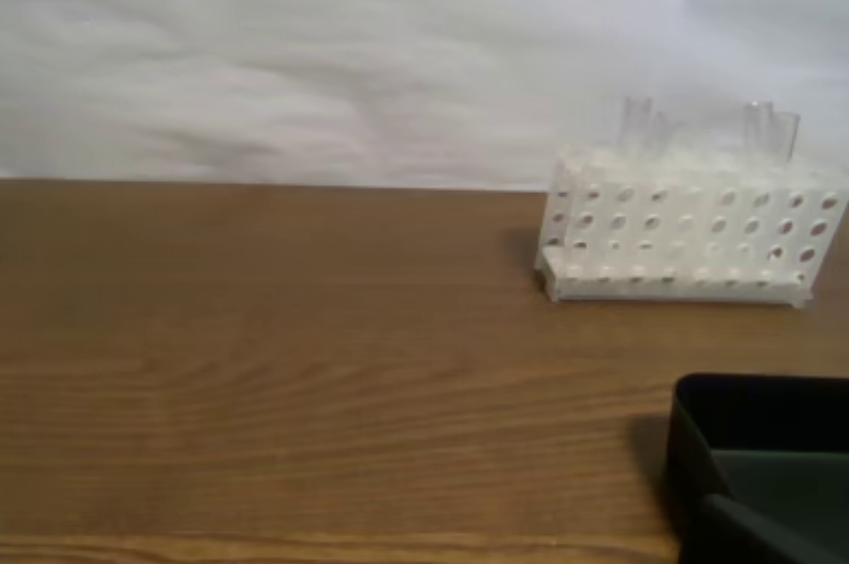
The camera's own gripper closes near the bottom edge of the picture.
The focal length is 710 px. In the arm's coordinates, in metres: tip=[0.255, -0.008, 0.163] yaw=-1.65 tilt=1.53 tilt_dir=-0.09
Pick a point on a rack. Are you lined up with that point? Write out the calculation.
Rack: at (692, 228)
Where the gripper would land if it went straight down: below the picture
Error right in the picture: about 0.216 m
Error up in the picture: about 0.359 m
Picture right, in the arm's axes = (cos(yaw), sin(yaw)) = (cos(-1.65), sin(-1.65)) = (-0.079, -0.997)
Picture up, in the arm's axes = (-sin(yaw), cos(yaw)) = (0.997, -0.079)
Move = error right * picture right + error up * picture up = 0.216 * (-0.079, -0.997) + 0.359 * (0.997, -0.079) = (0.341, -0.244) m
Target = tip + move = (0.255, -0.008) + (0.341, -0.244) = (0.596, -0.252) m
Length of the move = sqrt(0.341^2 + (-0.244)^2) = 0.419 m
Lined up (within 0.02 m)? 0.419 >= 0.02, so no
